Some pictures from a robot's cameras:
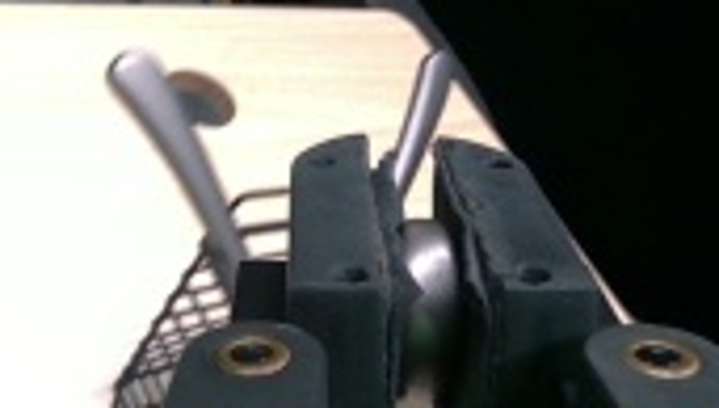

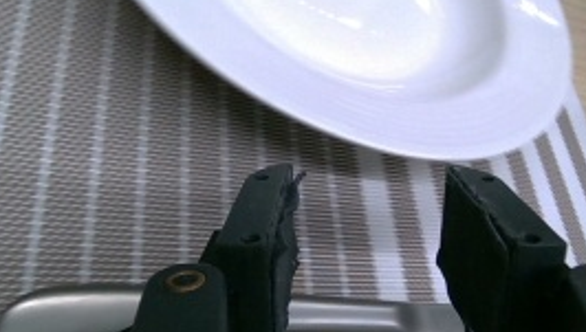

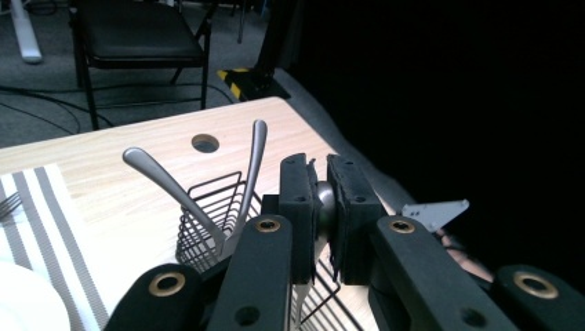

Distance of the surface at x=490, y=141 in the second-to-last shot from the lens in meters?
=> 0.159 m
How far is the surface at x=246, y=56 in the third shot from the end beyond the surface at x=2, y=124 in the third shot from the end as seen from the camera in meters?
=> 0.143 m
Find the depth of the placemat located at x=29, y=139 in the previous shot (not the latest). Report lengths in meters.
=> 0.141 m
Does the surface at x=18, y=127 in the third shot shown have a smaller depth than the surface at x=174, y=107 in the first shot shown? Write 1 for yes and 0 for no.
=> 0
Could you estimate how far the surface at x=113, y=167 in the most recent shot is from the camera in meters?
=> 0.450 m
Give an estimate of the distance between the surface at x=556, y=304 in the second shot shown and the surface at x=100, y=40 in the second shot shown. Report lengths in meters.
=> 0.154 m
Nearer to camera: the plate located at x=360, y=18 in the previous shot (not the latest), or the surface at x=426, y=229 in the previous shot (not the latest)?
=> the surface at x=426, y=229 in the previous shot (not the latest)
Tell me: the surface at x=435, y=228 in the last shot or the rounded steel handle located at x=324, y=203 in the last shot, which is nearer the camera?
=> the rounded steel handle located at x=324, y=203 in the last shot
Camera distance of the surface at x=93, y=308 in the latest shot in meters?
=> 0.324 m
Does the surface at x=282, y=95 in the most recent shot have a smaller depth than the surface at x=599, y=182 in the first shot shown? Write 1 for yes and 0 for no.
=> 0
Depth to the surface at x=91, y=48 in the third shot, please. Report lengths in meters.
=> 0.978 m
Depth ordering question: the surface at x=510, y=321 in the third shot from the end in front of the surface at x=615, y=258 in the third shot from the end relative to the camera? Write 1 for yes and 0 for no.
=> 1
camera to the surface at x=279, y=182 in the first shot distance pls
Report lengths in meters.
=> 0.560 m
